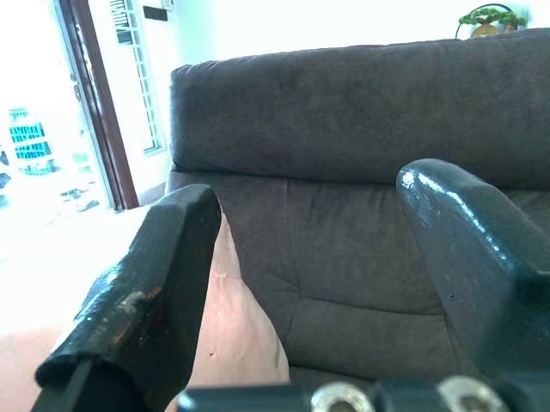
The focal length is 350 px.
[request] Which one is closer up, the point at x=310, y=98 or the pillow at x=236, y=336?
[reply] pillow at x=236, y=336
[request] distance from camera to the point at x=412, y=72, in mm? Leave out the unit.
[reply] 498
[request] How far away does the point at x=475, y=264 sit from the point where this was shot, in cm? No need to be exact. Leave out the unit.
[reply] 7
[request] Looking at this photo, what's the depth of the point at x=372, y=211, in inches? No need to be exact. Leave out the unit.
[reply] 21
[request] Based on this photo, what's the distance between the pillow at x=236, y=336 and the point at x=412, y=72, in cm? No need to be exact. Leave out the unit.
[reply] 42
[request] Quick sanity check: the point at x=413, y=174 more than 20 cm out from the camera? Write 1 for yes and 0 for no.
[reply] 0
